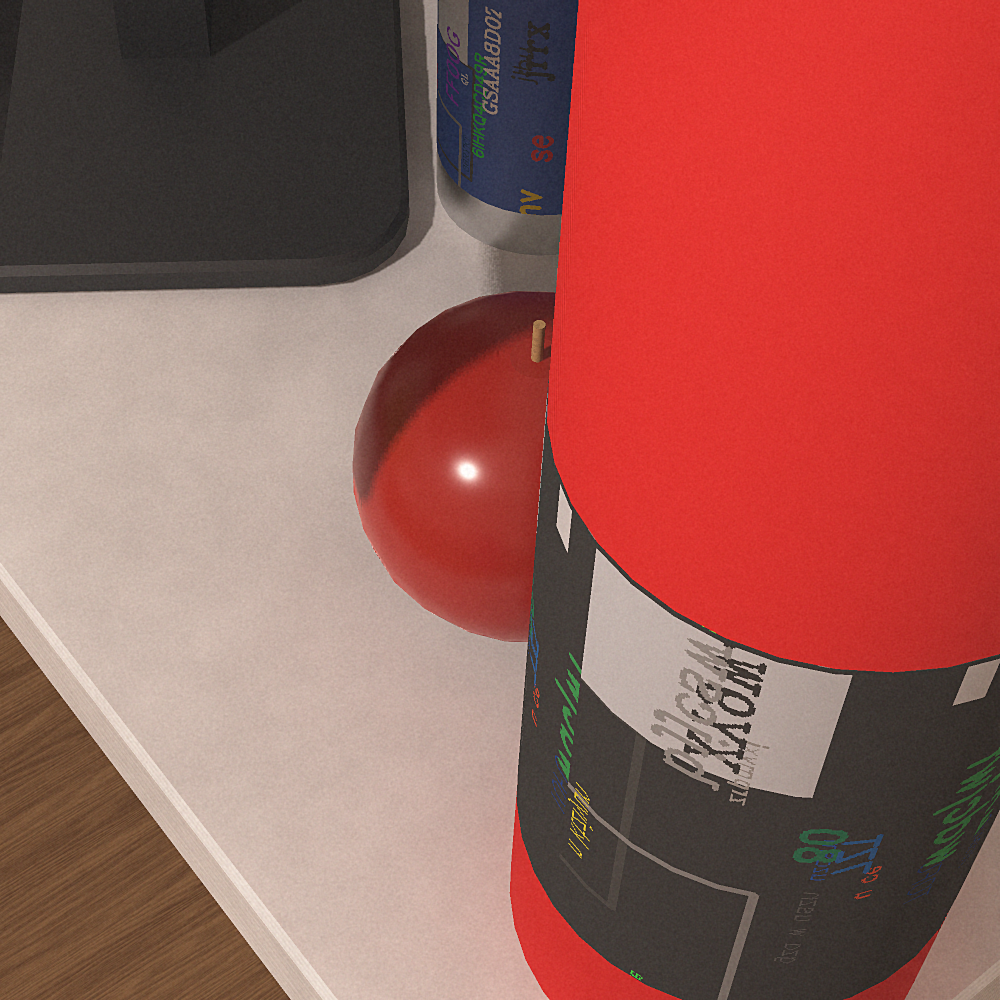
Given the surface at (514, 729) and the surface at (733, 578), the farther one from the lens is the surface at (514, 729).
The distance between the lens and the surface at (729, 688) is 26.9cm.
Between the surface at (463, 126) and the surface at (449, 386), the one closer to the camera is the surface at (449, 386).
The surface at (458, 95) sits 48.9cm from the camera.
